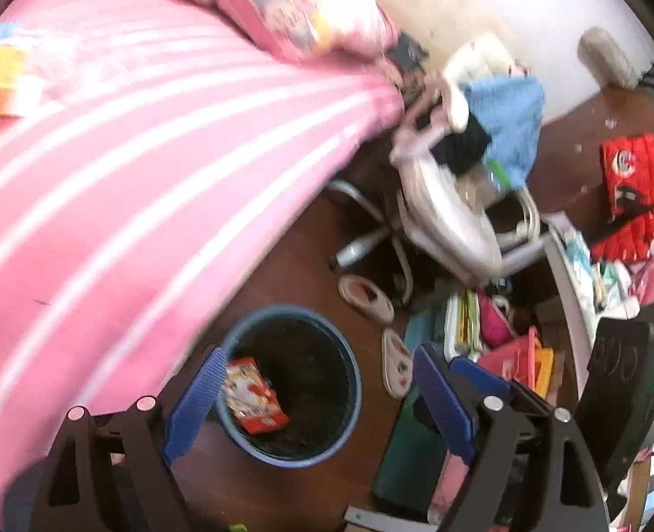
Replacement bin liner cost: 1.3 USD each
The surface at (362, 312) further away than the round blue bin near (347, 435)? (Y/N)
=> Y.
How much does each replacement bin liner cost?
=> Each replacement bin liner costs 1.3 USD.
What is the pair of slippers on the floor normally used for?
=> Slippers are normally worn on the feet to keep them comfortable and protected indoors.
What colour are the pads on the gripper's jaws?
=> The pads on the gripper's jaws are blue.
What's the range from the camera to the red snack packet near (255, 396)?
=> 54.7 cm.
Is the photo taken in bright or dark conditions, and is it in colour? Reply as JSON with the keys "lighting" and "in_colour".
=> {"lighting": "bright", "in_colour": true}
